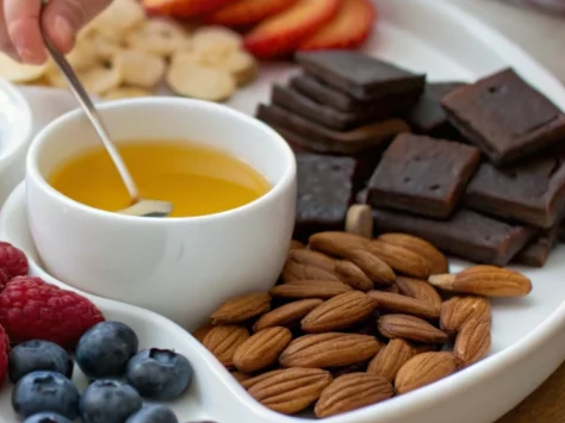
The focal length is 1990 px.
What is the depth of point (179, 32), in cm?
66.9
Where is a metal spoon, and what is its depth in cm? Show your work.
Pixel: (109, 143)
Endpoints: (42, 31), (151, 216)
Apparent span = sqrt((151 - 42)^2 + (216 - 31)^2) = 215 px
True span: about 5.9 cm
Depth = focal length * true span / apparent span = 1990 * 5.9 / 215 = 54.6 cm
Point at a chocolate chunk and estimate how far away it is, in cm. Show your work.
Pixel: (459, 234)
Endpoints: (372, 218), (525, 246)
Apparent span = sqrt((525 - 372)^2 + (246 - 218)^2) = 156 px
True span: about 4.3 cm
Depth = focal length * true span / apparent span = 1990 * 4.3 / 156 = 54.9 cm
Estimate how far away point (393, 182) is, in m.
0.56
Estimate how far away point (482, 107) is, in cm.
57.3
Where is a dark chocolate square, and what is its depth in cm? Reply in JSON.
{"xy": [507, 117], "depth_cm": 56.6}
